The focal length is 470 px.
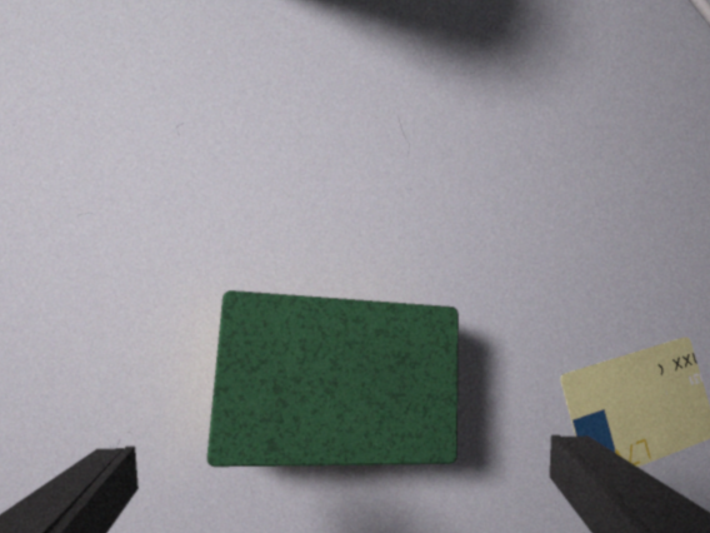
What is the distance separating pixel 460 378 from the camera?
0.730ft

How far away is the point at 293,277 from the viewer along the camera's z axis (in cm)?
21.0

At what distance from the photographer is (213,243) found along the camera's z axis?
20.3 centimetres

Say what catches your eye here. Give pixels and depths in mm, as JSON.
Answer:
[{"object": "card", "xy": [641, 402], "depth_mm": 245}, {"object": "sponge", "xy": [333, 382], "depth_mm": 174}]

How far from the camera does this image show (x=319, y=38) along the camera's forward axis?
9.08 inches

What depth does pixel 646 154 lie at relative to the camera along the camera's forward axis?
0.893 feet

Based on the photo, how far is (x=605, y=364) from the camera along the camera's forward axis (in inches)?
9.56

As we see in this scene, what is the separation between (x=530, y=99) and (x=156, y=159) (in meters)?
0.195

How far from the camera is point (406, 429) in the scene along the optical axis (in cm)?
17.8

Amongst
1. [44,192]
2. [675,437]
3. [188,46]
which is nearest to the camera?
[44,192]

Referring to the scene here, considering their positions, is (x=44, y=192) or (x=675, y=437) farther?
(x=675, y=437)

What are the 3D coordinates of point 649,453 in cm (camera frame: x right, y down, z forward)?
(15.0, 9.5, 24.1)

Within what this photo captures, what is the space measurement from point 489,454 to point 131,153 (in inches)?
8.23

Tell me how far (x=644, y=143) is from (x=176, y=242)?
0.261m

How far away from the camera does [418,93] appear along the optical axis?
0.240m

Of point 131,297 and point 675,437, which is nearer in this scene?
point 131,297

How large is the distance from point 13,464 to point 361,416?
0.424ft

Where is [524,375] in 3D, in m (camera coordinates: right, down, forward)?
(0.083, 0.053, 0.231)
